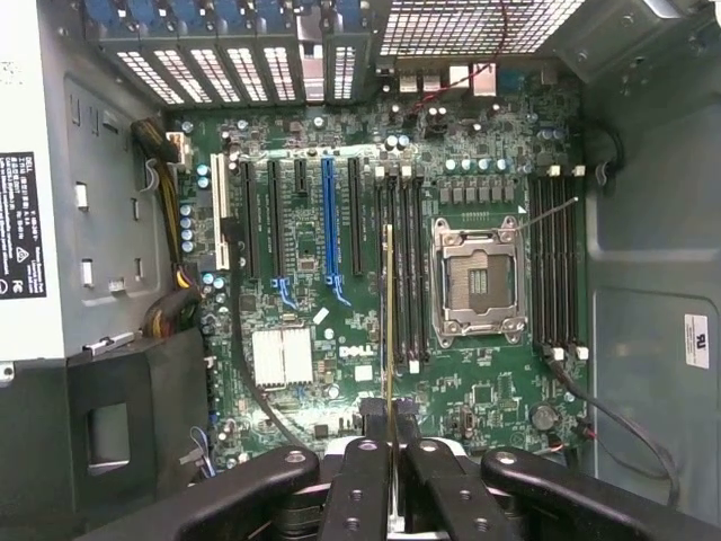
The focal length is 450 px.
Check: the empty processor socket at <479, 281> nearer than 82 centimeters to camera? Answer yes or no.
yes
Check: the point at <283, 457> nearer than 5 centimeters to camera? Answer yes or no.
no
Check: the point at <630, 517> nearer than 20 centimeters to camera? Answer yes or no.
yes
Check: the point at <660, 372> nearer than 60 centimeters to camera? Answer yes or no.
yes
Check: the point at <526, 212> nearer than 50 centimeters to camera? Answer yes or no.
yes
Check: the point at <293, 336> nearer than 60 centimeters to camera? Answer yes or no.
yes
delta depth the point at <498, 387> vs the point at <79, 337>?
roughly 15.0 centimeters
